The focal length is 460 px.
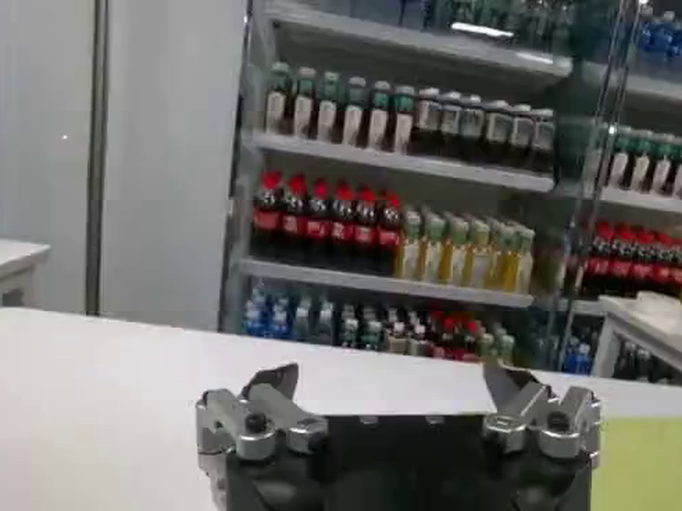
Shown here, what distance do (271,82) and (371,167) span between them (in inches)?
18.48

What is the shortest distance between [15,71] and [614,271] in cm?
222.4

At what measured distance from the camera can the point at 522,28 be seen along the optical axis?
1.316m

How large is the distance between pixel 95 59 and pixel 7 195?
2.070 ft

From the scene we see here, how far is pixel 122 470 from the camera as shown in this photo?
0.359 metres

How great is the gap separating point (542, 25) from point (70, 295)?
1984 millimetres

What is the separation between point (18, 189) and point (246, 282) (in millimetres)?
1005

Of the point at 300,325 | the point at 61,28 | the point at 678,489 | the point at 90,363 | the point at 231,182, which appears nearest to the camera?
the point at 678,489

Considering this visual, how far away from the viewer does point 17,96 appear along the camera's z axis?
5.833 ft

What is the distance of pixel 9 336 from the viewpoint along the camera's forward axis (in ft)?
1.803

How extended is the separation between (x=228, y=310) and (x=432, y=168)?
2.303 ft

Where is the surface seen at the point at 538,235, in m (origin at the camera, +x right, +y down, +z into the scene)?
(0.616, -0.062, 1.397)

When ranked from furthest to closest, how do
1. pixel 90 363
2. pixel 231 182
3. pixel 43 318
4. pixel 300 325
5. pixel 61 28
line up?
pixel 61 28, pixel 300 325, pixel 231 182, pixel 43 318, pixel 90 363

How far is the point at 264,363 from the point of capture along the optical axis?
0.569 m

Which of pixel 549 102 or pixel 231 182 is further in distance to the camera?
pixel 549 102

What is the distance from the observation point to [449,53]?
4.340 feet

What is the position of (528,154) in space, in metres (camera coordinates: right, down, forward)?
(0.573, -0.307, 1.372)

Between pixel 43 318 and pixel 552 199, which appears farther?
pixel 552 199

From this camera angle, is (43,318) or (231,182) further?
(231,182)

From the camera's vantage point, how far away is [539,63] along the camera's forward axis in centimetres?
131.8

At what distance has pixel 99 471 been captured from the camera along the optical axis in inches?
13.95

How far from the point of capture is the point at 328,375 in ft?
1.830

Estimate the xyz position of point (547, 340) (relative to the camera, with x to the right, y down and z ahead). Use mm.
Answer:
(610, 252, 1313)
